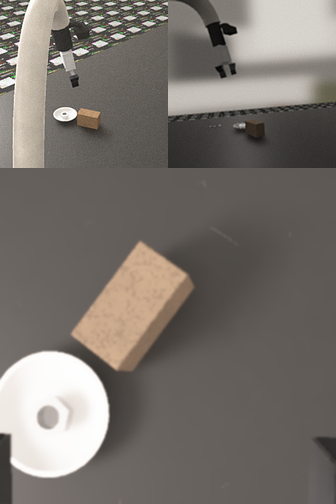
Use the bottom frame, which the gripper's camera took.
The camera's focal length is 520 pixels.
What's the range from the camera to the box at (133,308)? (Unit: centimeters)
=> Around 32.3 cm.
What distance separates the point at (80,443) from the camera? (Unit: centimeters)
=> Depth: 36.5 cm.
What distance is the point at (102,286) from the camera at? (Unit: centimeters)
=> That's 37.8 cm.
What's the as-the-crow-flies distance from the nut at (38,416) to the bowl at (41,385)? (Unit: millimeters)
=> About 23 mm, straight-line.
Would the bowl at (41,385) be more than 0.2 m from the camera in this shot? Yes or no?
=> Yes
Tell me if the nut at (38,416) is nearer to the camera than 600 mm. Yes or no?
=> Yes
